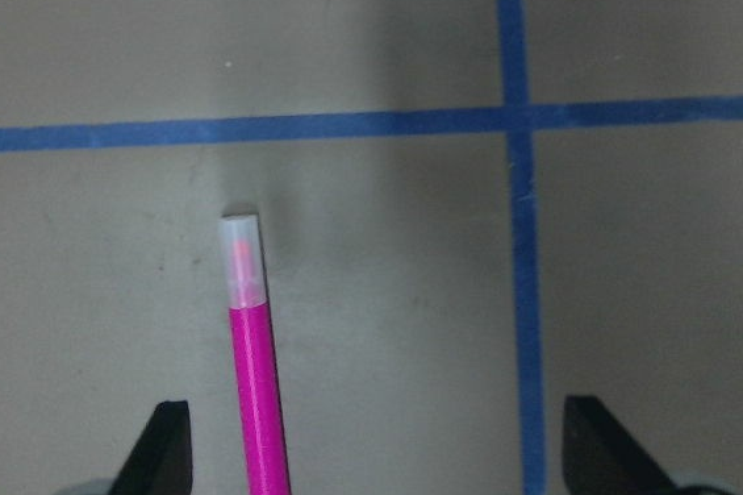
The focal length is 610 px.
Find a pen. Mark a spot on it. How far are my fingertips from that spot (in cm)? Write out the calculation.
Where the fingertips would meet: at (372, 412), depth ≈ 16.0 cm
Pen: at (257, 402), depth ≈ 23.6 cm
Ahead = object depth - fingertip depth = 23.6 - 16.0 = 7.6 cm
Right of the fingertips ≈ -3.9 cm
Down from the fingertips ≈ 2.3 cm
Total distance = sqrt(ahead^2 + right^2 + down^2) = sqrt(7.6^2 + (-3.9)^2 + 2.3^2) = 8.8 cm
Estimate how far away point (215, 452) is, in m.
0.252
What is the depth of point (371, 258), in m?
0.237
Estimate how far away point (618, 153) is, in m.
0.230
